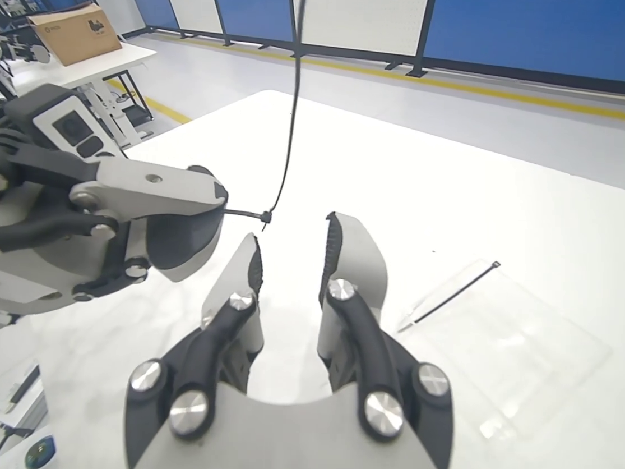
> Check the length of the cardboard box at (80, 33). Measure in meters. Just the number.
0.301
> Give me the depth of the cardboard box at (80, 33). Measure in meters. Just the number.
1.184
